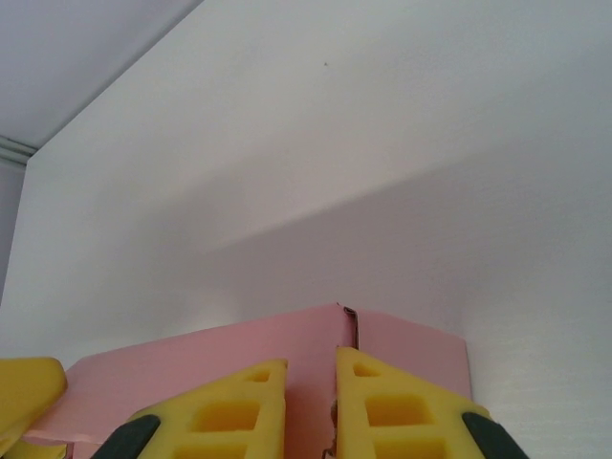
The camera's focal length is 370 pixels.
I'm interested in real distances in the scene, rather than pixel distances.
Euclidean distance the spot at pixel (x=432, y=198) to the spot at pixel (x=475, y=211) ... 2.2 cm.
est. distance the spot at pixel (x=588, y=160) to the spot at pixel (x=260, y=29) ... 26.4 cm.
measured depth of the spot at pixel (x=588, y=160) ... 15.3 cm.
the spot at pixel (x=260, y=29) z distance from camera ... 31.3 cm.
